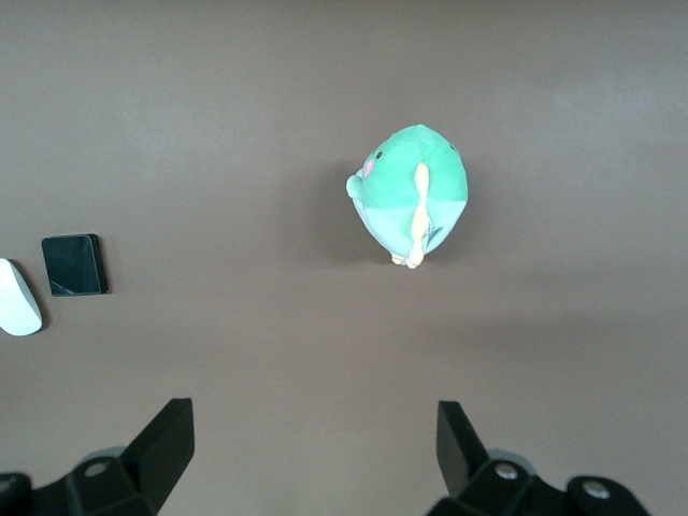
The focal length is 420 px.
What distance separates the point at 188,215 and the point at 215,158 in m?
0.086

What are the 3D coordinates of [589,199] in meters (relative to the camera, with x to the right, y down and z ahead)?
(0.318, -0.079, 0.541)

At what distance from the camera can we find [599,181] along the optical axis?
53.6 cm

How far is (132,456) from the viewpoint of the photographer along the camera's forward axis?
0.112 metres

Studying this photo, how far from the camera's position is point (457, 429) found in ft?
0.412

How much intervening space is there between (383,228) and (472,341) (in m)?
0.267

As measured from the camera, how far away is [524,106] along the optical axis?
0.524 m

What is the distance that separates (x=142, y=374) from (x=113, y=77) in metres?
0.414

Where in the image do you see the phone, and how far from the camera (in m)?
(73, 264), 0.573 m

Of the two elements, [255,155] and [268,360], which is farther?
[268,360]

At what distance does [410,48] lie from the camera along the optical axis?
0.517m

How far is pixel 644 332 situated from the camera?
1.868 feet

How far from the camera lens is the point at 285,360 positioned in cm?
59.9

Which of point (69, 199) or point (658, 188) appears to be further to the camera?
point (69, 199)

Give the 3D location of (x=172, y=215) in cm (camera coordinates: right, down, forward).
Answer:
(-23.8, -6.0, 56.8)

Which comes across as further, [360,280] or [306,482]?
[306,482]

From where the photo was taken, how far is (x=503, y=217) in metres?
0.550

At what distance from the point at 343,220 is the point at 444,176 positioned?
208mm

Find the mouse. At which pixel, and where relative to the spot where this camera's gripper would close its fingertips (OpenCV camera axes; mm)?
(18, 298), offset (-455, -5, 422)
